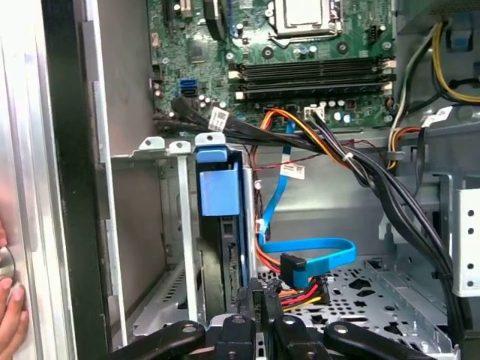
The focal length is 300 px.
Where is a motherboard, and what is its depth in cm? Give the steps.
Position in the image: (245, 58)
Endpoints: (152, 64), (395, 64)
Size in pixels = 395 − 152 = 243 px
Physical size ≈ 23.7 cm
Distance from the camera = focal length × physical size ÷ size in pixels = 300 × 23.7 ÷ 243 = 29.3 cm
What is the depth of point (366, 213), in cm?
32.6
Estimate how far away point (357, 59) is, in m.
0.289
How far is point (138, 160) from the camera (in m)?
0.261
